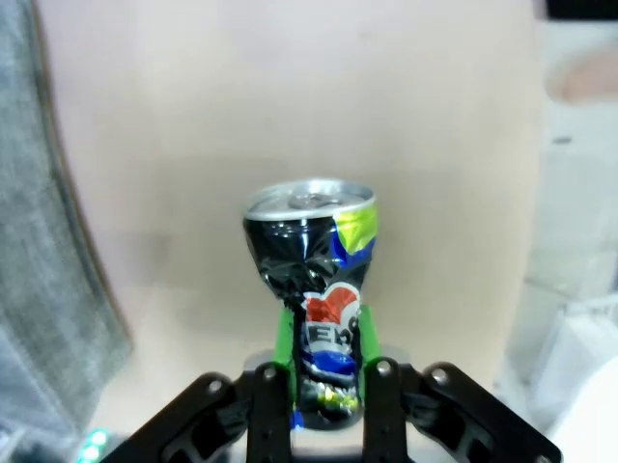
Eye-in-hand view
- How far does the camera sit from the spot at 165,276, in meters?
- 0.208 m.
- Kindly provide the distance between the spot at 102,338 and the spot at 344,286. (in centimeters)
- 17.1 cm.
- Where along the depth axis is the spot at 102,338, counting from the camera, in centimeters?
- 19.7 cm.
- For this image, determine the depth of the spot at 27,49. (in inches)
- 5.1 in.
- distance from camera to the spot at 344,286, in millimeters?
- 117 mm.
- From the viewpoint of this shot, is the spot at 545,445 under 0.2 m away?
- Yes.
